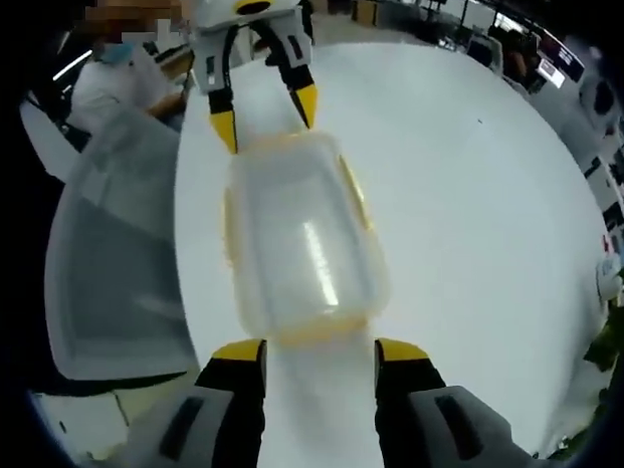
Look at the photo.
Between the spot at (392,119) and the spot at (303,390), the one that comes first in depth is the spot at (303,390).
Out of the spot at (421,345) and the spot at (338,154), the one further from the camera is the spot at (338,154).
The spot at (271,237) appears at a camera distance of 23.7 cm.
The distance between the lens and the spot at (360,300) is 20.1 cm.
By my estimate, the spot at (241,336) is 19.8 cm from the camera.
A straight line from the spot at (392,119) to the spot at (271,237) would be 27.3 cm long.
The distance separating the spot at (360,300) and the spot at (338,154) is roughly 19.1 cm.
